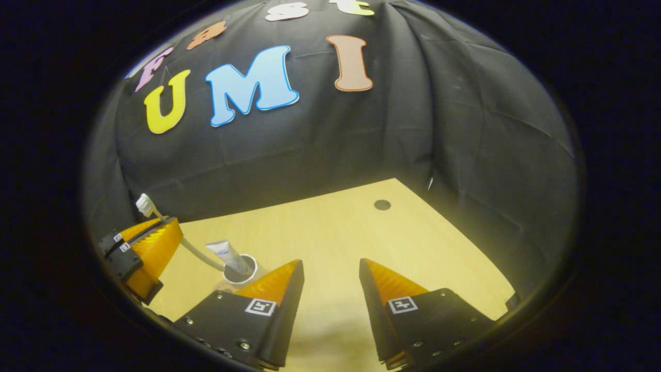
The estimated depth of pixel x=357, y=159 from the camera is 65 cm.
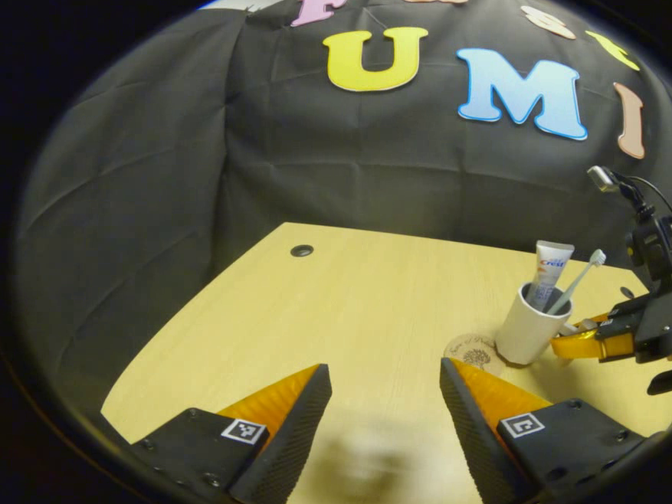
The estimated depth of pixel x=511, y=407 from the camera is 6 cm.
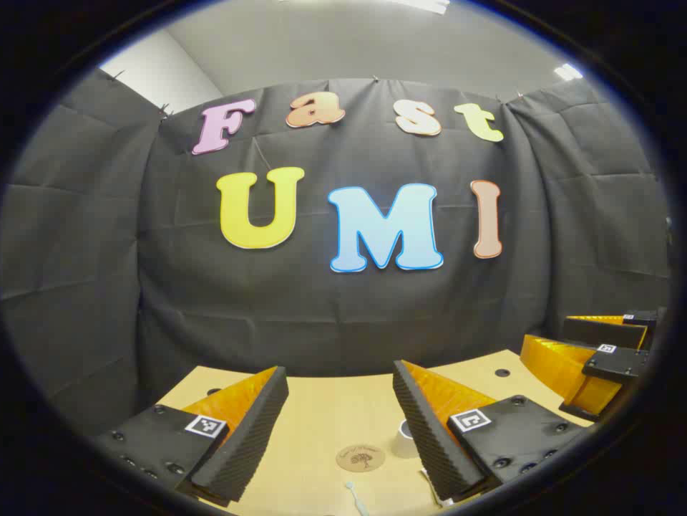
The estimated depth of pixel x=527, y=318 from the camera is 84 cm.
